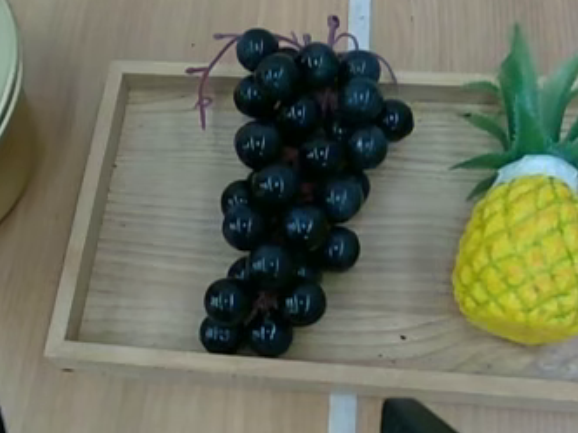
Operator: Estimate the true distance between the wooden tray at column 145, row 256 and the yellow toy pineapple at column 531, row 256.
Robot: The distance is about 17.6 cm.
Operator: Need to know if the wooden tray at column 145, row 256 is further from the camera than the yellow toy pineapple at column 531, row 256. Answer yes or no.
Robot: yes
Operator: distance camera the surface at column 568, row 105
Robot: Around 33.3 cm.
